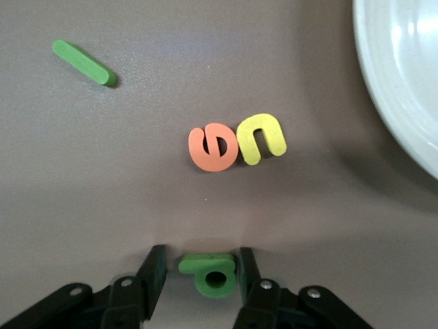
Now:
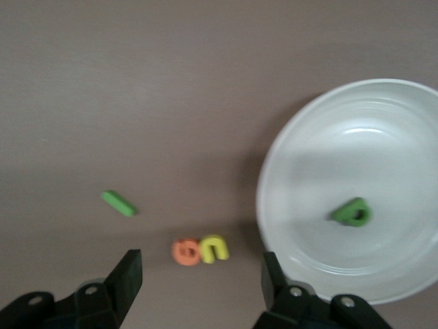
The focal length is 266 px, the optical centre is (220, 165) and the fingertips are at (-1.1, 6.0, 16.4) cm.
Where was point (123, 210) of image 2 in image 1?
[94, 74]
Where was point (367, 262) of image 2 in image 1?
out of view
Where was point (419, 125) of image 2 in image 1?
out of view
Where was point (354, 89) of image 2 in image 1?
out of view
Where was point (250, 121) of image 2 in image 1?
out of view
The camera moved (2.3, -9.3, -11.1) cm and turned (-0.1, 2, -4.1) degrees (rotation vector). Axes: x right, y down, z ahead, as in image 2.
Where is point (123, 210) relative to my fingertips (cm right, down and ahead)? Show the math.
In image 1: (94, 74)
Lens distortion: small
Without the rotation = (94, 74) rotated by (0.1, -2, 4.1) degrees = (89, 63)
Parallax in y = 63 - 210 = -147 px
Pixels from centre = 63 - 165 = -102 px
Depth = (focal length * move down - pixels from centre * move ahead) / parallax = (266 * (-9.3) - (-102) * (-11.1)) / (-147) = (-2473.8 - 1132.2) / (-147) = -3606 / (-147) = 24.5 cm
Right of the camera = (x - centre x) * depth / focal length = (123 - 220) * 24.5 / 266 = -8.9 cm
Down from the camera = (y - centre y) * depth / focal length = (210 - 165) * 24.5 / 266 = 4.1 cm
From the fingertips = (right, down, depth) - fingertips = (-8.9, 4.1, 24.5) - (-1.1, 6.0, 16.4) = (-7.8, -1.9, 8.1) cm
Would closing now pinch that exact spot? no
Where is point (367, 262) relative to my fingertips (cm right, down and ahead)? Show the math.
In image 1: out of view, so can't triangulate
Depth by eye: about 25.1 cm
Right of the camera: about 14.0 cm
Down from the camera: about 9.3 cm
From the fingertips = (right, down, depth) - fingertips = (14.0, 9.3, 25.1) - (-1.1, 6.0, 16.4) = (15.1, 3.3, 8.7) cm
Would closing now pinch that exact spot? no
